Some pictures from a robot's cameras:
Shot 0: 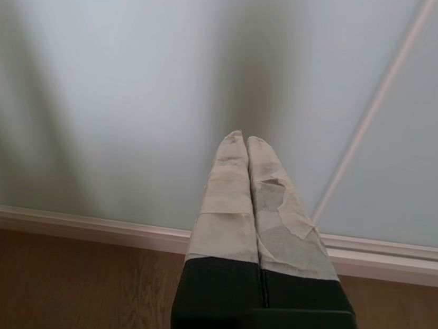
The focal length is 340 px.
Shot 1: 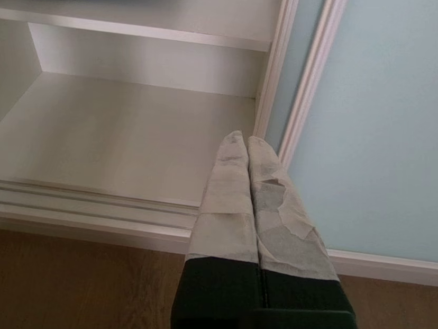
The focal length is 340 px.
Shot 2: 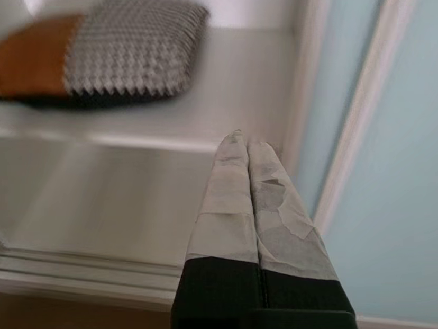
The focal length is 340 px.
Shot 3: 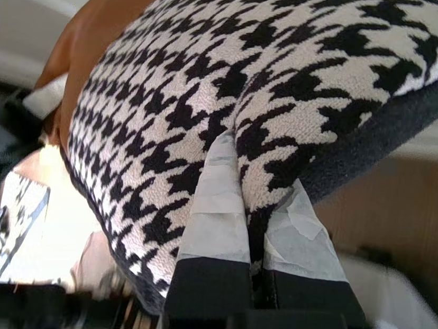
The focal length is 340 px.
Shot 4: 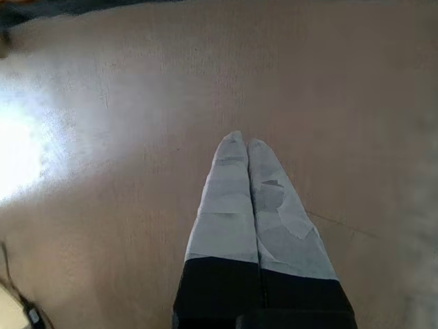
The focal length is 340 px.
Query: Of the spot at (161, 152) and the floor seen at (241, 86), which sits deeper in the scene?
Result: The spot at (161, 152).
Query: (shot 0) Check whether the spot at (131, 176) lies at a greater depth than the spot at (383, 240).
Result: No.
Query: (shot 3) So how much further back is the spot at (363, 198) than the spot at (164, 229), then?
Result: 66.6 centimetres.
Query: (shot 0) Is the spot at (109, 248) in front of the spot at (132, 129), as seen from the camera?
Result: No.
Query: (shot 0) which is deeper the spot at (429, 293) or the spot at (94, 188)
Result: The spot at (429, 293).
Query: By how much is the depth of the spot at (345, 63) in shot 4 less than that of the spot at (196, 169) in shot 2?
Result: 82.3 centimetres.
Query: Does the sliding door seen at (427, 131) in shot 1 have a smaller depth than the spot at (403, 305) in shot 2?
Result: Yes.
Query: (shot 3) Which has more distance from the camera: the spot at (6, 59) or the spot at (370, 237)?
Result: The spot at (370, 237).
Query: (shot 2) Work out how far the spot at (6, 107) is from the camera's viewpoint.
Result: 62.4 centimetres.
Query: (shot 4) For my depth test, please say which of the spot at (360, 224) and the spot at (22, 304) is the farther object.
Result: The spot at (22, 304).
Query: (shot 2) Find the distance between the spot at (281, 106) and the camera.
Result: 61.2 centimetres.
